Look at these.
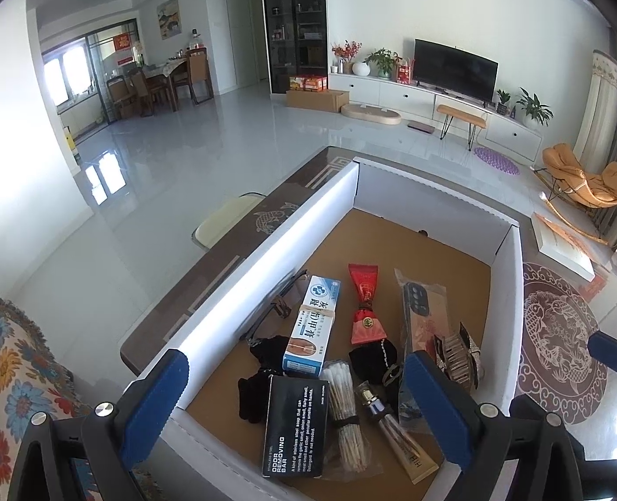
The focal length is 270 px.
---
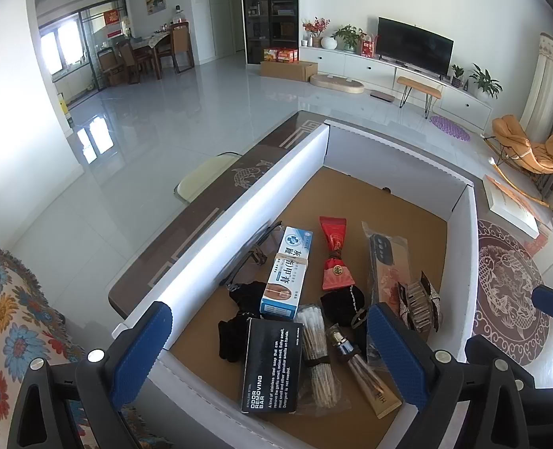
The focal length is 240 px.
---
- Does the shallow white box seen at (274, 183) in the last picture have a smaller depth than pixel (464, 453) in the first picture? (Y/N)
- N.
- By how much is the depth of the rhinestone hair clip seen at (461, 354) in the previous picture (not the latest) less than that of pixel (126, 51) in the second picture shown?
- 101 in.
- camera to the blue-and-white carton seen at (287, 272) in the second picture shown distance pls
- 11 in.
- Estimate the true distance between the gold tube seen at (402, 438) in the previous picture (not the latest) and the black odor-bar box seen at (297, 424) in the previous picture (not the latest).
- 4 in.
